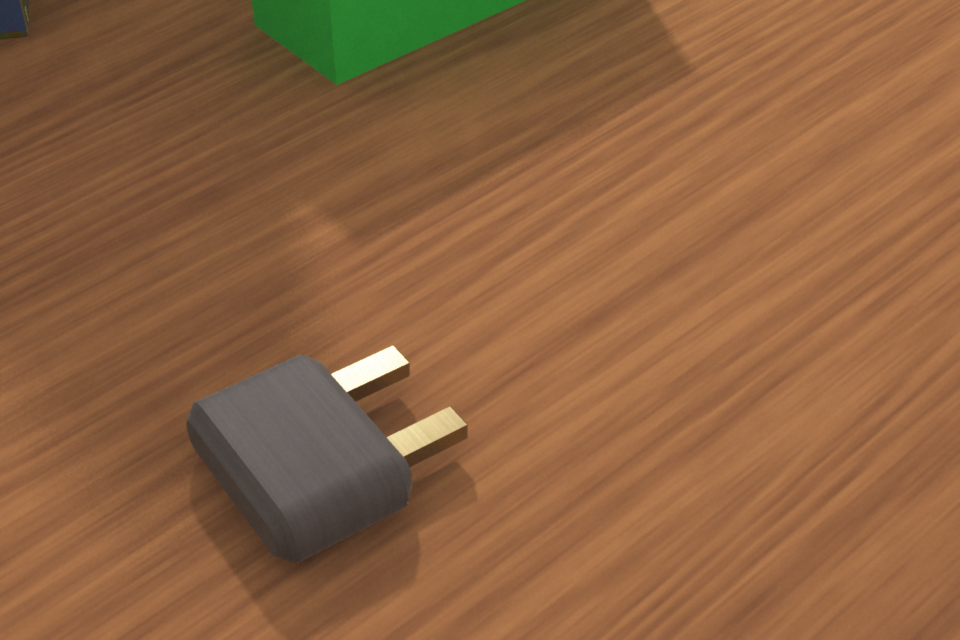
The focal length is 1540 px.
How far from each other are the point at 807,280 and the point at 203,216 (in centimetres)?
14.6

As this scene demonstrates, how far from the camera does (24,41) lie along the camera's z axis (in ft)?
1.426

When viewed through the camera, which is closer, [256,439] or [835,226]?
[256,439]

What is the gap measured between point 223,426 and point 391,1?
0.156m

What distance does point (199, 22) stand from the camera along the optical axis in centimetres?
44.1

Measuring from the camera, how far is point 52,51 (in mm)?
431

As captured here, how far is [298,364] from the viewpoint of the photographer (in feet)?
1.037

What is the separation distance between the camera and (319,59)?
1.372 feet

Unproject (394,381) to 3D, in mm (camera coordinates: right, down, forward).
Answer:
(-18, 13, 324)

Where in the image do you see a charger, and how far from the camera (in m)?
(314, 450), 0.298 m

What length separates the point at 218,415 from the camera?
12.03 inches

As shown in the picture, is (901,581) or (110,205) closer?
(901,581)

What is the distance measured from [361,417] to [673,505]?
0.212ft

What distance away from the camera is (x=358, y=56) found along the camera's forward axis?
0.417 meters

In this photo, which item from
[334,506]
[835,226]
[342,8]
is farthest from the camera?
[342,8]

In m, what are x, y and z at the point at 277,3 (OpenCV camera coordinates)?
(-0.056, -0.087, 0.423)

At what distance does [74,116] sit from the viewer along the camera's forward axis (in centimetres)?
40.7
